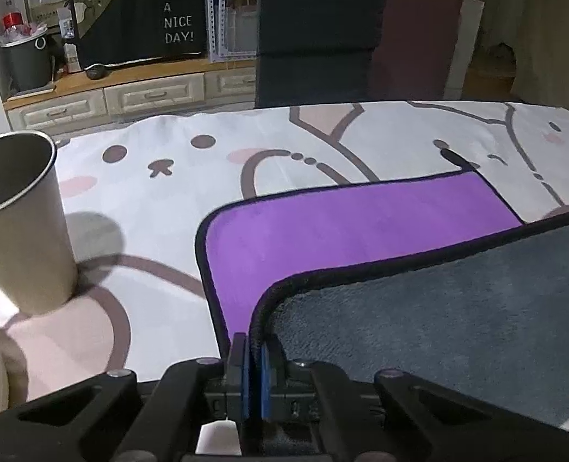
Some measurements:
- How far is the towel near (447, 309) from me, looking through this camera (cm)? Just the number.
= 20.6
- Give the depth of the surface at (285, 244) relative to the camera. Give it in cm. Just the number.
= 30.0
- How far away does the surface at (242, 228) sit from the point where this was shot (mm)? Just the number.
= 309
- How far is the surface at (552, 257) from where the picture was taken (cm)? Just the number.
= 22.8
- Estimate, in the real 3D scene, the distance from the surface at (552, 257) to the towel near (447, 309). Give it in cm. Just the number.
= 9.6
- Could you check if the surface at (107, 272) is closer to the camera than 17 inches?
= Yes
